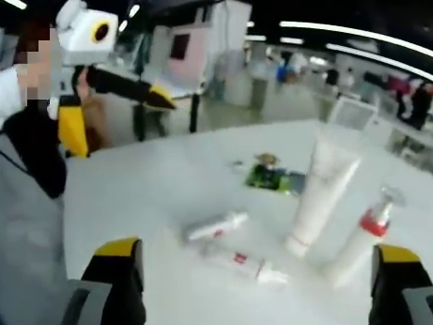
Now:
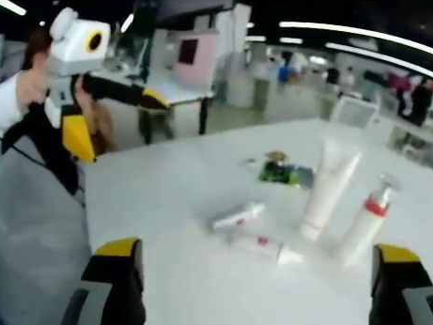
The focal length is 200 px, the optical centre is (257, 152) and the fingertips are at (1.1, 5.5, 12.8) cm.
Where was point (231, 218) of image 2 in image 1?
[209, 228]
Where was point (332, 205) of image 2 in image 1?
[325, 213]
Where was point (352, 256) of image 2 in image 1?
[345, 276]
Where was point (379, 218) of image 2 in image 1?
[378, 237]
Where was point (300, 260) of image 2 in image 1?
[284, 280]
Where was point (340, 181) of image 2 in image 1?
[335, 189]
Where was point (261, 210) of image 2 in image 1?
[244, 220]
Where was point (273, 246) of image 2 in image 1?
[253, 263]
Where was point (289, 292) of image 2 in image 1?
[268, 316]
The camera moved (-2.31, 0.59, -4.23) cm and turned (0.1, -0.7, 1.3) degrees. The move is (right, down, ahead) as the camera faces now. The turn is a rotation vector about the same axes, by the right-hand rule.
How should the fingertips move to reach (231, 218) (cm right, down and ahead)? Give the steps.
In image 1: (209, 228)
Lens distortion: too large to triangulate
Estimated depth ~ 32.5 cm
Right of the camera ~ -4.4 cm
Down from the camera ~ 11.2 cm
Offset = (right, down, depth) - fingertips = (-4.4, 11.2, 32.5) - (1.1, 5.5, 12.8) = (-5.5, 5.7, 19.7) cm
Between the fingers? no
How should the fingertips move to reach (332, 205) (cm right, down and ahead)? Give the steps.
In image 1: (325, 213)
Lens distortion: small
Corrected for the turn = (325, 213) rotated by (-0.1, 0.7, -1.3) degrees = (329, 212)
Shift in y = 212 - 205 = 7 px, too small to triangulate
Estimated depth ~ 29.1 cm
Right of the camera ~ 11.7 cm
Down from the camera ~ 8.3 cm
Offset = (right, down, depth) - fingertips = (11.7, 8.3, 29.1) - (1.1, 5.5, 12.8) = (10.6, 2.8, 16.3) cm
Between the fingers? no
